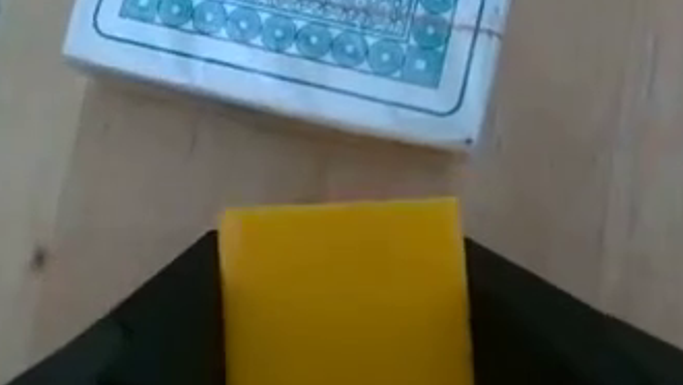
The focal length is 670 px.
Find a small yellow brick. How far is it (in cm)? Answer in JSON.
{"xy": [344, 346], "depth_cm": 8.4}
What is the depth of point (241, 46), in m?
0.103
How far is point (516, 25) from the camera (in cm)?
11.8
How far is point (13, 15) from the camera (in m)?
0.127
